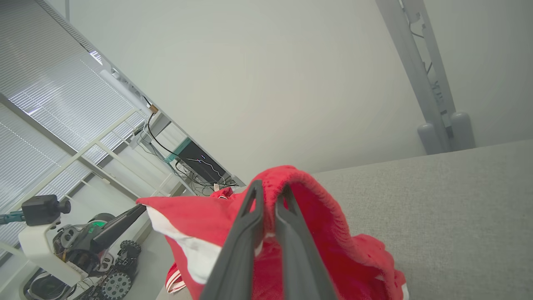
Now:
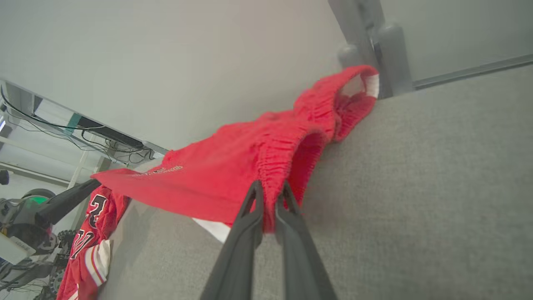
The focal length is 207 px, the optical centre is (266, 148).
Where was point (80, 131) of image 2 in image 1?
[176, 161]
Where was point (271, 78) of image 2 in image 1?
[360, 140]
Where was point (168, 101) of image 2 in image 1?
[270, 146]
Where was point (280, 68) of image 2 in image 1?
[370, 133]
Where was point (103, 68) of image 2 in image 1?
[238, 116]
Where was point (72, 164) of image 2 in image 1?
[151, 187]
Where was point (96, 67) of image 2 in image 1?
[234, 115]
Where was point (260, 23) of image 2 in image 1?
[364, 103]
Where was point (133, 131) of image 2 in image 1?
[226, 166]
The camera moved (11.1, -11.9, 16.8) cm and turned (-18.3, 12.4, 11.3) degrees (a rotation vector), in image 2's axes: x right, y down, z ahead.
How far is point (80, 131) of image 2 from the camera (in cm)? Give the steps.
Same point in image 1: (176, 161)
Lens distortion: too large to triangulate
Depth by eye: about 134.2 cm
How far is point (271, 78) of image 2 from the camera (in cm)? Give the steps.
Same point in image 1: (360, 140)
Lens distortion: small
With the camera's turn undone = (360, 140) rotated by (18.3, -12.4, -11.3) degrees = (305, 59)
Shift in x = 305 - 271 = 34 px
Pixels from centre = 305 - 266 = 39 px
Depth = (focal length * move right - pixels from centre * move ahead) / shift = (207 * 11.1 - 39 * 16.8) / 34 = (2297.7 - 655.2) / 34 = 1642.5 / 34 = 48.3 cm
